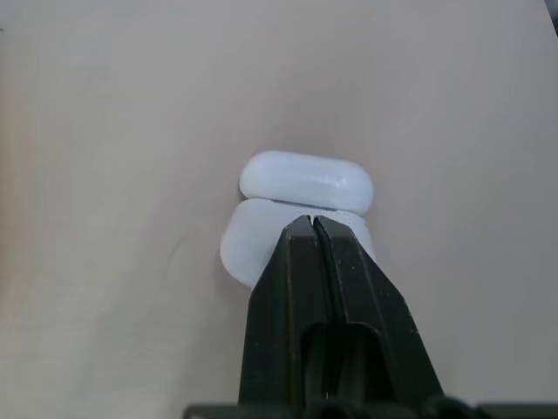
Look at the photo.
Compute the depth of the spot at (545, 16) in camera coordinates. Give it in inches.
I'd estimate 6.1 in.
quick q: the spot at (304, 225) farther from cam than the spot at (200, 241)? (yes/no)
no
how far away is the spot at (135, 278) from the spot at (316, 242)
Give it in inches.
approx 2.9 in
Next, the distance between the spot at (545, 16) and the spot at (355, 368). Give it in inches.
Around 7.2 in, point to point.
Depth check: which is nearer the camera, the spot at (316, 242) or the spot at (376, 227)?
Closer: the spot at (316, 242)
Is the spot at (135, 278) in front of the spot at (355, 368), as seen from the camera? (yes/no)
no
